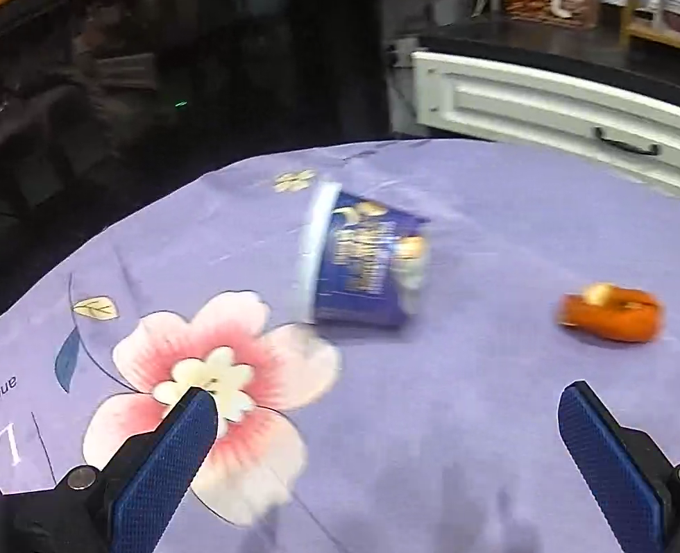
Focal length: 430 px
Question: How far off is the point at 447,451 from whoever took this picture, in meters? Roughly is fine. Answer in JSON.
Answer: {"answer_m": 0.19}

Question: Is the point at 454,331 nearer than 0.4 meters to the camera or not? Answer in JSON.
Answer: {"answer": true}

